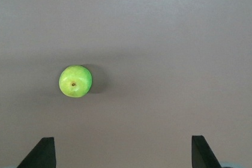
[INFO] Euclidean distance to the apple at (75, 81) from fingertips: 0.429 meters
